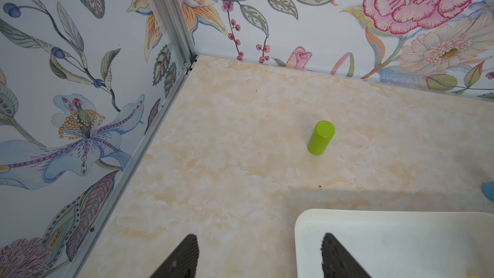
> Is a 0.1 m forward movement of the gripper going to undershoot the small green cylinder with the fingertips? Reply YES or NO.
YES
> To steer the gripper toward the white tray at (419, 252), which vertical direction in the image is correct?
down
> which way from the small green cylinder are the jaws in the image, right or left?
left
> Considering only the vertical axis of the image, is the small green cylinder down or up from the white tray at (419, 252)?
up
